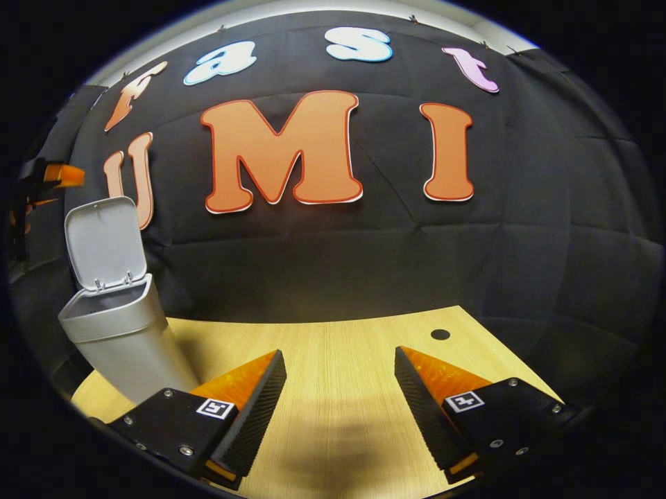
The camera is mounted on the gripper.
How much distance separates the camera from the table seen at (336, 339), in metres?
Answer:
0.526 m
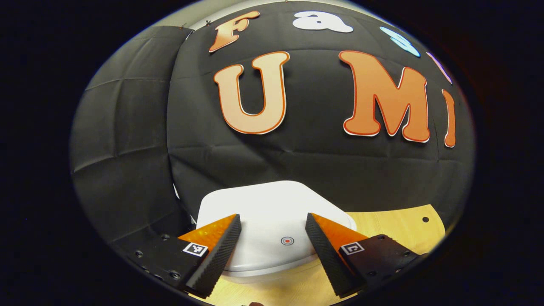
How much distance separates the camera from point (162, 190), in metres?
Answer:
0.534 m
